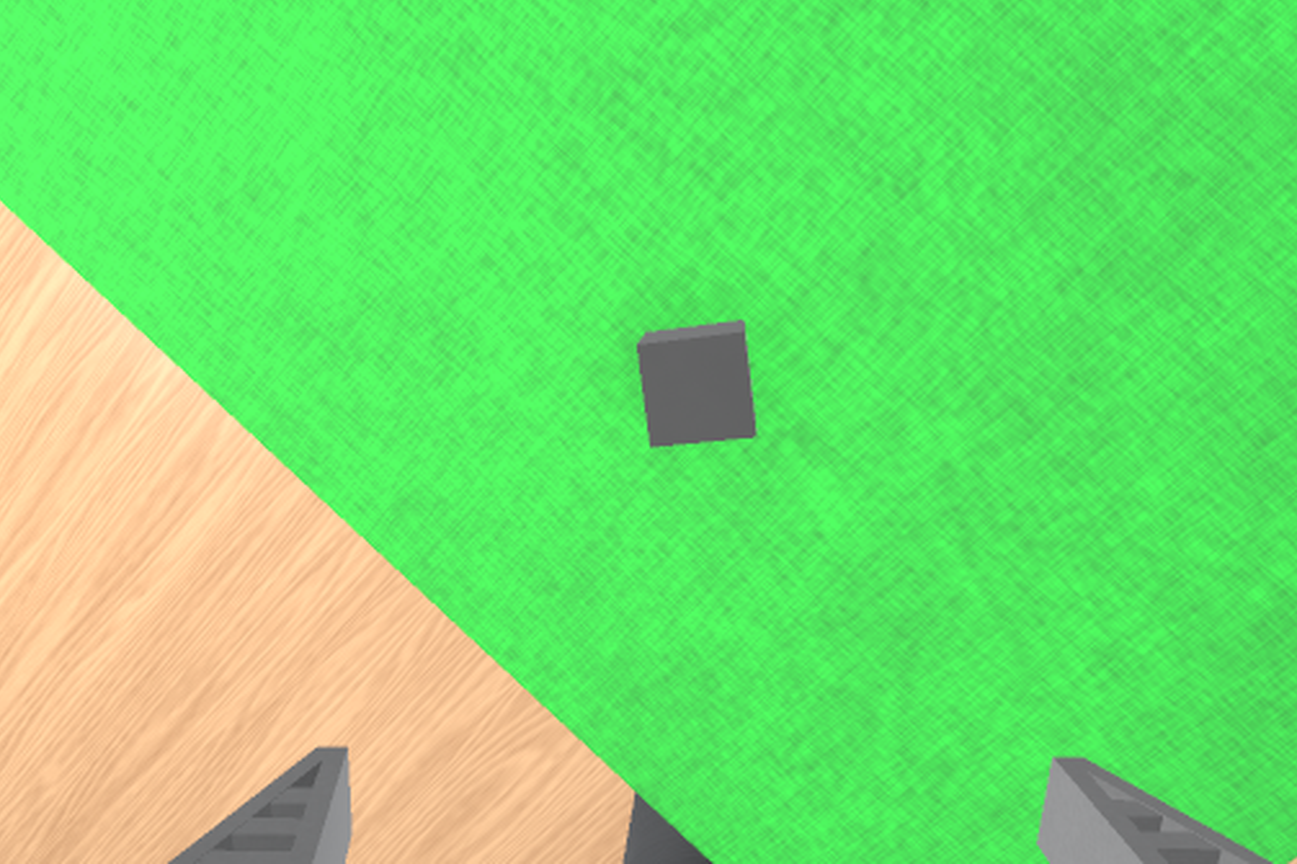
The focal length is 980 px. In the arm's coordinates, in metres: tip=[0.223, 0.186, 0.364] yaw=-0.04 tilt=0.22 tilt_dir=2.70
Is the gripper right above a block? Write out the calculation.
Block: at (697, 385)
Where the gripper would land: (723, 411)
Gap right in the image ≈ -0.010 m
Gap up in the image ≈ 0.011 m
Image right, in the arm's axes = (cos(yaw), sin(yaw)) = (cos(-0.04), sin(-0.04)) = (0.999, -0.040)
Image up, in the arm's axes = (-sin(yaw), cos(yaw)) = (0.040, 0.999)
Move = gap right × image right + gap up × image up = -0.010 × (0.999, -0.040) + 0.011 × (0.040, 0.999) = (-0.010, 0.011) m
Target = tip + move = (0.223, 0.186) + (-0.010, 0.011) = (0.213, 0.197) m
Distance to move = √((-0.010)² + 0.011²) = 0.015 m
Lined up (within 0.02 m)? 0.015 < 0.02, so yes
